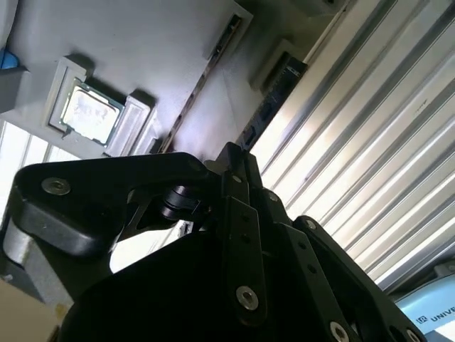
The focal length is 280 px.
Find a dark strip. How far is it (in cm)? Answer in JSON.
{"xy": [274, 100], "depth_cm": 14.2}
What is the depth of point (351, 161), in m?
0.231
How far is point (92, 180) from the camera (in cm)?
8.0
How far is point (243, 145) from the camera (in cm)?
15.8
